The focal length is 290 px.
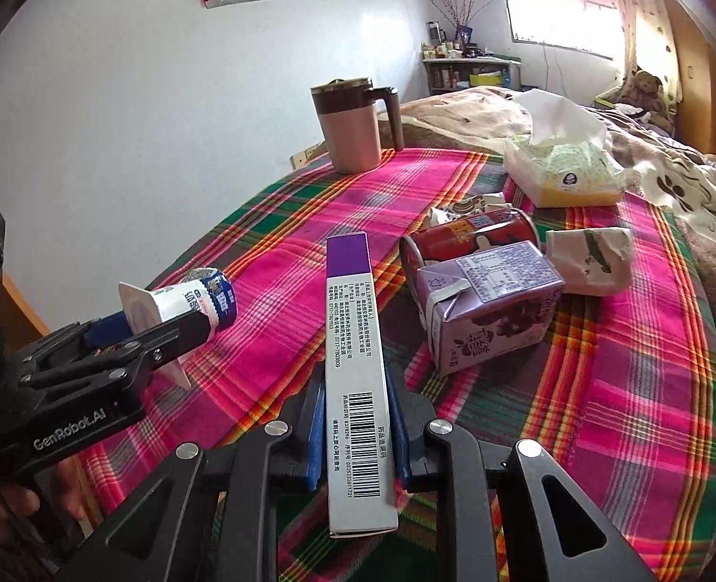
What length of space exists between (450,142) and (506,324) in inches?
20.55

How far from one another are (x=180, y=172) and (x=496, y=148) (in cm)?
107.4

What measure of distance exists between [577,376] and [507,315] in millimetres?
66

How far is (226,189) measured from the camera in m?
1.12

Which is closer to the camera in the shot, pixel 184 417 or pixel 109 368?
pixel 109 368

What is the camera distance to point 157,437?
14.7 centimetres

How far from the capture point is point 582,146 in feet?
0.73

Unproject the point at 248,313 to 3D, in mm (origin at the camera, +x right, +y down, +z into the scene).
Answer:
(-86, 17, 221)

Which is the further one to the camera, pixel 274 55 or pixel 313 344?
pixel 274 55

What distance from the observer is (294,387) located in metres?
0.17

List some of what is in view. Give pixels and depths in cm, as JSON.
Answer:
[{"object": "red can", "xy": [470, 231], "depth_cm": 16.2}, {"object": "purple drink carton", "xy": [489, 302], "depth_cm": 11.9}, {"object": "yellow tissue pack", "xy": [565, 173], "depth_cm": 21.6}]

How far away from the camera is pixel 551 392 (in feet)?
0.42

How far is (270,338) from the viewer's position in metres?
0.20

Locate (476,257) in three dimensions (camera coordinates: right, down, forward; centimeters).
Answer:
(6.0, -1.7, 14.0)

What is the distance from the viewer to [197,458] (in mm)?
60

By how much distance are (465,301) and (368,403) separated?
0.06m

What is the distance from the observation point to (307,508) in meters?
0.11

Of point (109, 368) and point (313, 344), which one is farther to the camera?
point (313, 344)
